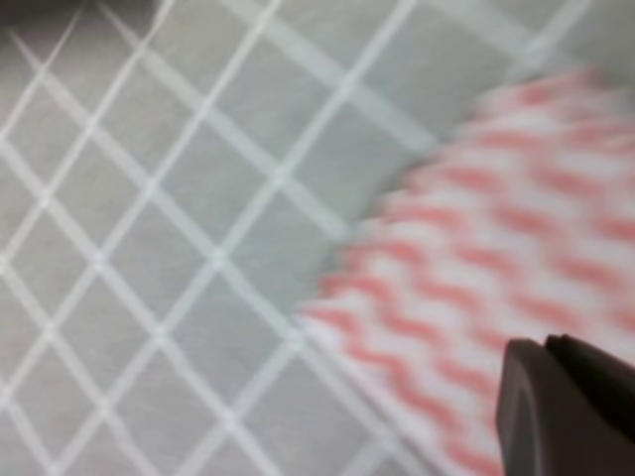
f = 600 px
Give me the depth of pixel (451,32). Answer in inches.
7.7 inches from the camera.

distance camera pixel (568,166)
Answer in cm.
Around 17.7 centimeters.

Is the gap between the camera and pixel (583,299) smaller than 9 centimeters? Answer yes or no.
No.

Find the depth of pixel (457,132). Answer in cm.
Its depth is about 19.3 centimeters.

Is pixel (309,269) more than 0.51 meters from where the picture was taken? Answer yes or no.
No.

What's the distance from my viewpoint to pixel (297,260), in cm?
It's 21.6 centimeters away.

